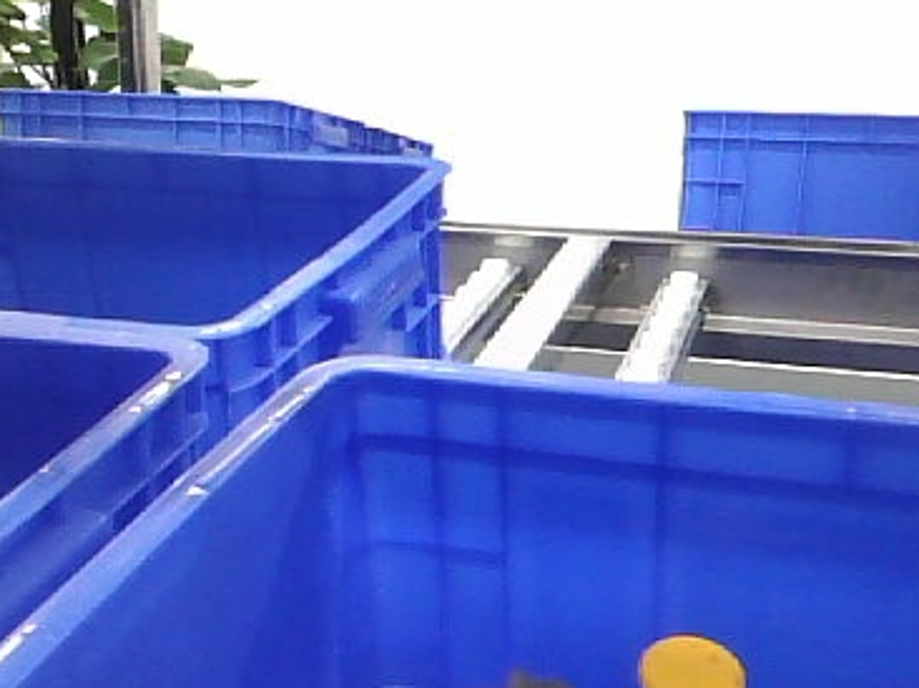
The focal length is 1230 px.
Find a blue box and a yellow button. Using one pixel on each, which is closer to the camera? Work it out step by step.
Blue box: pixel (764, 172), depth ≈ 119.6 cm
Yellow button: pixel (691, 674), depth ≈ 43.4 cm
Depths: 43.4 < 119.6
Closer: yellow button
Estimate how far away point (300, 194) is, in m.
0.81
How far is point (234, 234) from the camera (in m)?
0.84
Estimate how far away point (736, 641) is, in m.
0.48
